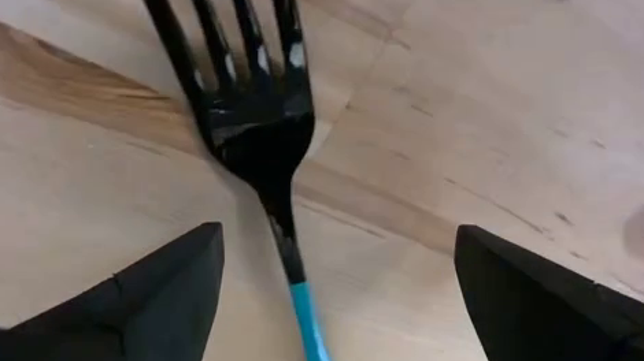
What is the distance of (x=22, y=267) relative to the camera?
0.364ft

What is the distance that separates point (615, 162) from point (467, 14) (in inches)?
2.50

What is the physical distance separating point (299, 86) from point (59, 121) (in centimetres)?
5.2

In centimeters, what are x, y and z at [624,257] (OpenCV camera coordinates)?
(9.5, 2.4, 14.3)

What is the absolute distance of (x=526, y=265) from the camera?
83 mm

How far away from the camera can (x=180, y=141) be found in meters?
0.099

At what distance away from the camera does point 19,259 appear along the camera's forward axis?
0.109 meters

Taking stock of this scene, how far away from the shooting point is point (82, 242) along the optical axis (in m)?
0.110

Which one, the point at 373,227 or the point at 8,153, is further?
the point at 373,227

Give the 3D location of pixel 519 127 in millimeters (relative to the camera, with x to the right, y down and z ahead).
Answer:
(49, -13, 111)

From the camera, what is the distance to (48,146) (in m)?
0.095

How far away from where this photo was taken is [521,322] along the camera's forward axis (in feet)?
0.265

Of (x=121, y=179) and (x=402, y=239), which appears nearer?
(x=121, y=179)

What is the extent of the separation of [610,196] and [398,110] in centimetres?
7.1

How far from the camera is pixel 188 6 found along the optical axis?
0.274 feet

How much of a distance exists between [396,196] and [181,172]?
54 millimetres

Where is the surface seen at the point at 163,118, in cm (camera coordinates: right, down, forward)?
(-3.5, -1.4, 9.5)

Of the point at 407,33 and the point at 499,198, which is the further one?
the point at 499,198

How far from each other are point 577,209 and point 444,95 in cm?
5.9

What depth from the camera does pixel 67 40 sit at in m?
0.084

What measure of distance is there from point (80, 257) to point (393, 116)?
8.7cm
